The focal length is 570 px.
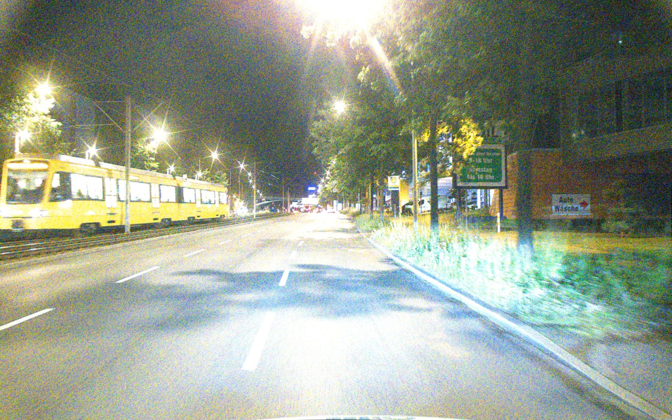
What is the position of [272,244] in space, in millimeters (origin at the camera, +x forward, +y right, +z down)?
(23945, -2906, 1535)

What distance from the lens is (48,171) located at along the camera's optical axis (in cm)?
2567

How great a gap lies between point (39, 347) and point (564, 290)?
281 inches

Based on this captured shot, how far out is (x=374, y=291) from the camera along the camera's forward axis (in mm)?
10882

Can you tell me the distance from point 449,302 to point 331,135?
94.1ft

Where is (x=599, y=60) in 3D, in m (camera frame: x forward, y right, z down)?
(11.47, 5.23, -2.83)

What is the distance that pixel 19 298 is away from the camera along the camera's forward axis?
29.9 ft

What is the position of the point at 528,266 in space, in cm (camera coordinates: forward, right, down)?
(1019, 337, 103)

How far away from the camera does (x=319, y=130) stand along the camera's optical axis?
132 ft

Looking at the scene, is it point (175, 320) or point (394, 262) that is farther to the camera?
point (394, 262)

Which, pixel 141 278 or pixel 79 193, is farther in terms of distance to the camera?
pixel 79 193

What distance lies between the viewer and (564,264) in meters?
9.67

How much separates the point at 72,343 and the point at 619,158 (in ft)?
144

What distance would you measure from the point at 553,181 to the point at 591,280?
3516cm

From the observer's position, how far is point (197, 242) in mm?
24282

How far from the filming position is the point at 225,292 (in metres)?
10.4

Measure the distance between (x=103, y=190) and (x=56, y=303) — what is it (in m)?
23.1

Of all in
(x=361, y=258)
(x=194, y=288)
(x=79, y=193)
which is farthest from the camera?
(x=79, y=193)

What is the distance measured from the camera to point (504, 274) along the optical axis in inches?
397

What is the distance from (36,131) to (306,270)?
1654 inches

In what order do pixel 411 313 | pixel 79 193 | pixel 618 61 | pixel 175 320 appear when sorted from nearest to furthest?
pixel 175 320 < pixel 411 313 < pixel 618 61 < pixel 79 193

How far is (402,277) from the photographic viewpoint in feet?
42.6

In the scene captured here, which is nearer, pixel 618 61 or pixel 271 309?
pixel 271 309
